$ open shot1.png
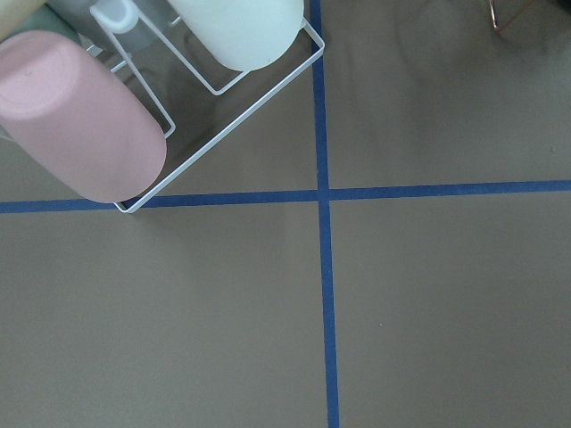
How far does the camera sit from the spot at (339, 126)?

14.3 inches

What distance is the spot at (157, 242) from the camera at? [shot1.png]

14.1 inches

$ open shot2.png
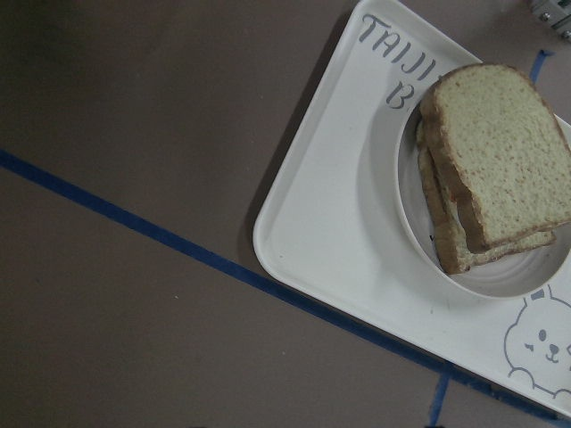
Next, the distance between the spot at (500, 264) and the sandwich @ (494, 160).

4.4 inches

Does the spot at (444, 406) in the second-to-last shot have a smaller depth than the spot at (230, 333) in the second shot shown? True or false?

false

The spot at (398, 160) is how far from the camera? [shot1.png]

14.3 inches

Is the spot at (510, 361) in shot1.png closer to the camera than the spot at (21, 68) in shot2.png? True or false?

false

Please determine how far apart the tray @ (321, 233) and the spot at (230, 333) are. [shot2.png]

4.0 inches

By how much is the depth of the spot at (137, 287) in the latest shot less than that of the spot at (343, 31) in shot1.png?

3.2 inches

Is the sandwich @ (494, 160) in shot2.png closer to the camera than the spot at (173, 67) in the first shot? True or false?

true

